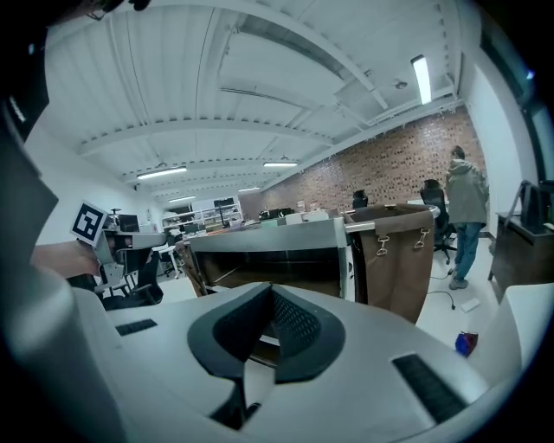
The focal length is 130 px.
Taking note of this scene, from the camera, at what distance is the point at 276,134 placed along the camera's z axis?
2440 millimetres

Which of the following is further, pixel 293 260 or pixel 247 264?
pixel 247 264

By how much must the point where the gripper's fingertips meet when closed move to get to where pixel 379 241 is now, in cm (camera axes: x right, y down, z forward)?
(27.9, 0.5, 17.6)

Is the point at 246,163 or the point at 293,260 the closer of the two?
the point at 293,260

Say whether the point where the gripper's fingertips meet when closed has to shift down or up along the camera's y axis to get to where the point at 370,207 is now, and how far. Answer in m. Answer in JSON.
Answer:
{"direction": "up", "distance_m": 0.119}

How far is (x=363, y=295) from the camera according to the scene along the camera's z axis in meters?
0.352

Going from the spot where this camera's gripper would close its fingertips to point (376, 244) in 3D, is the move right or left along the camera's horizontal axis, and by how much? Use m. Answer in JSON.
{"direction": "right", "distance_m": 0.281}

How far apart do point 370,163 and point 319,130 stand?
149.5 cm

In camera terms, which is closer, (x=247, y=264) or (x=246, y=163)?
(x=247, y=264)

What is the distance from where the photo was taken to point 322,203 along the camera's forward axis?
4.153 metres

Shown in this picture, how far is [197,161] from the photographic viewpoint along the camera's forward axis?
3071 mm

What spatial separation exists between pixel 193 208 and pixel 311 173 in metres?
4.485

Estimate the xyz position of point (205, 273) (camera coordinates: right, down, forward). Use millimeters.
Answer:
(-418, 328, 699)

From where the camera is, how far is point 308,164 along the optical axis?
4109 millimetres

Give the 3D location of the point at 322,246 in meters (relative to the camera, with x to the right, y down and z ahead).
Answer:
(0.128, 0.072, 0.335)

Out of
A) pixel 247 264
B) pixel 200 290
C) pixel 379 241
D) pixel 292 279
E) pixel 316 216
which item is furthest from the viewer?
pixel 247 264

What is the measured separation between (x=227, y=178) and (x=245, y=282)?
183.63 inches

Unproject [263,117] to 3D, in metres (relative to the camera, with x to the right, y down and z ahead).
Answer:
(-0.207, -1.901, 2.044)

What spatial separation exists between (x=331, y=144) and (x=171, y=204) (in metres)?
5.766

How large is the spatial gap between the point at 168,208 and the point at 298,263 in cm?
531.3

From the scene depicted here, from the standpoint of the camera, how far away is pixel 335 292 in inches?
17.81

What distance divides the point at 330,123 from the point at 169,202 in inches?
224.16

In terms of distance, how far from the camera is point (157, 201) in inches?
150.55

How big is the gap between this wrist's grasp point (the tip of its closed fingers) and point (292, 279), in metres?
0.605

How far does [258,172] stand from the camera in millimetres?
4672

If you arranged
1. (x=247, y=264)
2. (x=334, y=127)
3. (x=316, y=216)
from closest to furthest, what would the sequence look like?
(x=316, y=216) → (x=247, y=264) → (x=334, y=127)

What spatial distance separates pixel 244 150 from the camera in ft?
10.400
